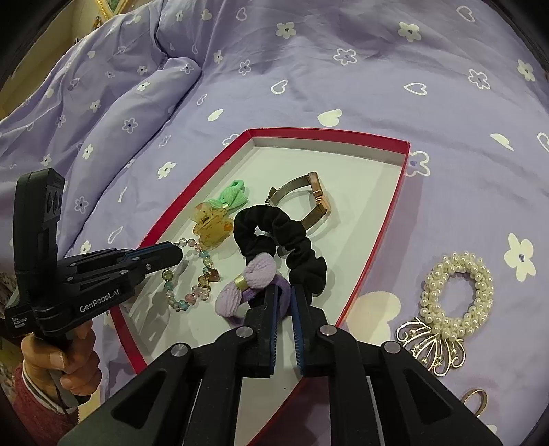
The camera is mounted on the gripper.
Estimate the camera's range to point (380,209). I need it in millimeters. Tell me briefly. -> From where the picture was taken, point (380,209) is about 158mm away.
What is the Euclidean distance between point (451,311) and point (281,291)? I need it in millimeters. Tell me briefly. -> The direct distance between point (451,311) and point (281,291) works out to 113mm.
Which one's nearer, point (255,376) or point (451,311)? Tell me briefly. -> Of point (255,376) and point (451,311), the camera is closer to point (255,376).
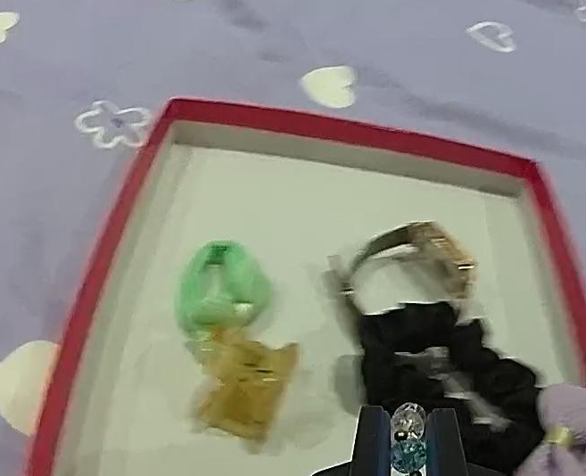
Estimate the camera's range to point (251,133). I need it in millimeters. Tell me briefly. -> From where the picture was taken, point (251,133) is about 297mm away.
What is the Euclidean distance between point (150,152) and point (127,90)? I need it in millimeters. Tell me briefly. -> The direct distance between point (150,152) and point (127,90) works out to 71mm.
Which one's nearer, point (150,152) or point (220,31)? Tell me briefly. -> Of point (150,152) and point (220,31), the camera is closer to point (150,152).
